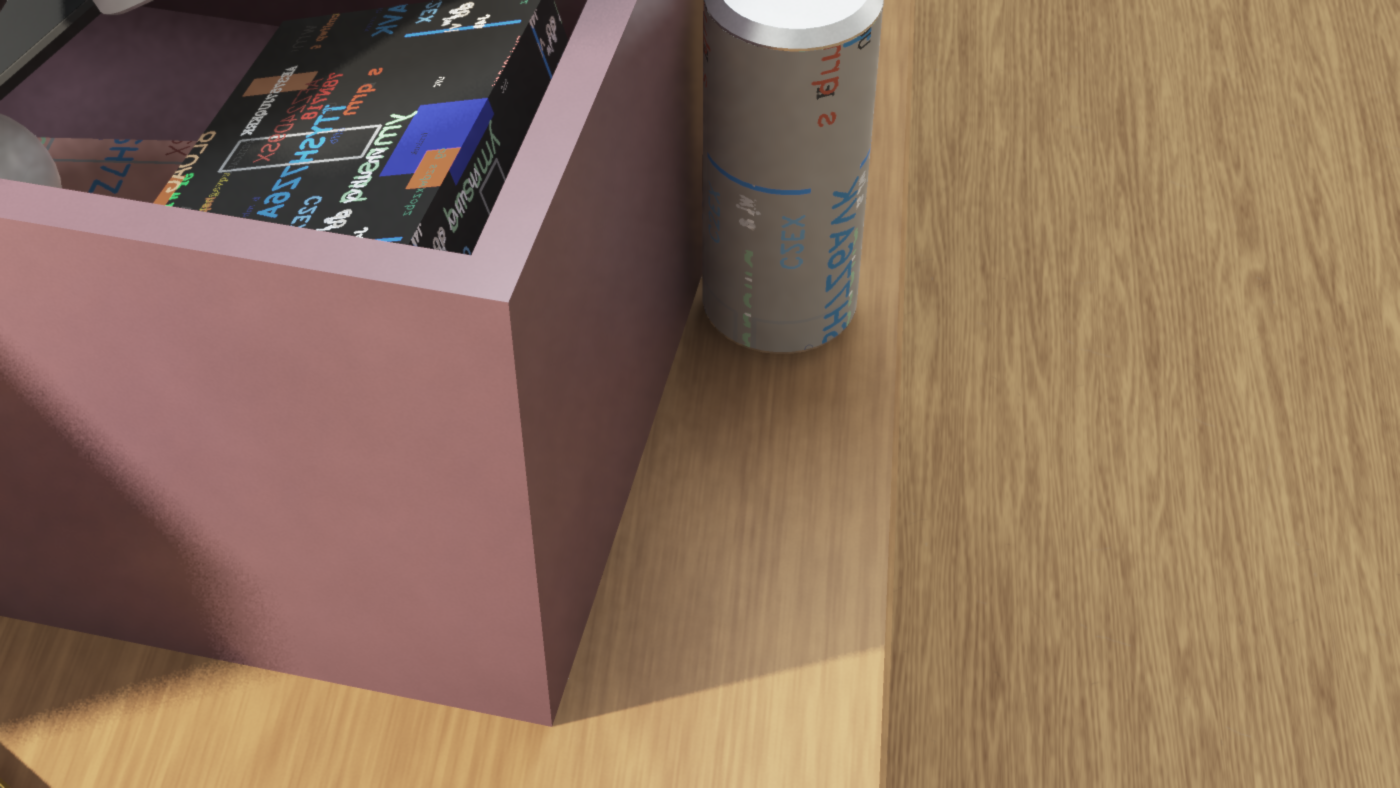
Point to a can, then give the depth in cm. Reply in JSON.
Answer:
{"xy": [786, 166], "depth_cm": 57.1}

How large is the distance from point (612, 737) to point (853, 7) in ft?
0.72

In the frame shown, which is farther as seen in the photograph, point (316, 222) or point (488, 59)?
point (488, 59)

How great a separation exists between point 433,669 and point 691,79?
0.20 metres

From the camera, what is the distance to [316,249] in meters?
0.42

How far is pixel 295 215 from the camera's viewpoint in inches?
20.66

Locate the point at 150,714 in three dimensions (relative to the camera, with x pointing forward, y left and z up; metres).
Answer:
(0.540, 0.157, -0.092)

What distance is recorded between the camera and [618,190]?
0.50m

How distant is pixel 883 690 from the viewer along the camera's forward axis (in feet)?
1.79

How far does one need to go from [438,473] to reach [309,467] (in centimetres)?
3.5

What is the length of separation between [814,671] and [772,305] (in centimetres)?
12.7

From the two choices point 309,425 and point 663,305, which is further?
point 663,305

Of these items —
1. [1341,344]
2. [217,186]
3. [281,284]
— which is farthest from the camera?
[1341,344]

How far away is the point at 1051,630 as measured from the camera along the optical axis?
1.46 m

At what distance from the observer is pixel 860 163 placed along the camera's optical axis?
0.59 meters

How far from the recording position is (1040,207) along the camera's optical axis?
1789 millimetres

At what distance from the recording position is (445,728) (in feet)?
1.76

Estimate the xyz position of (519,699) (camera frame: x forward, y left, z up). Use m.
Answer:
(0.531, 0.051, -0.086)
